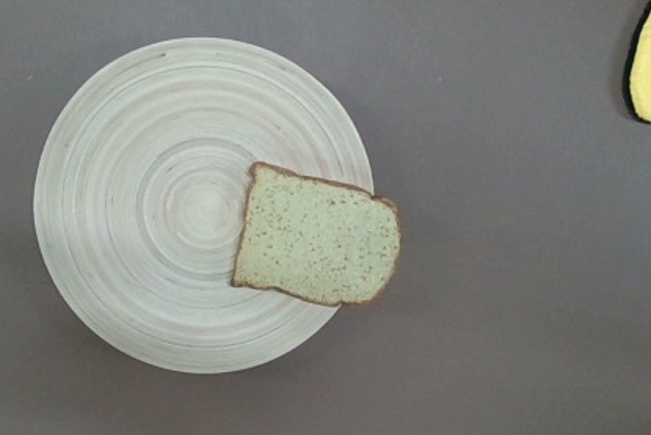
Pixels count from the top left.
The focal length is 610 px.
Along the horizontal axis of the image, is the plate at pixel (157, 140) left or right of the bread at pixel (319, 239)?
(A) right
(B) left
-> (B)
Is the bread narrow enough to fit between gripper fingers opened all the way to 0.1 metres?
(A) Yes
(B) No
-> (B)
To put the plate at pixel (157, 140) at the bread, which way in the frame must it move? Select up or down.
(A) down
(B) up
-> (A)
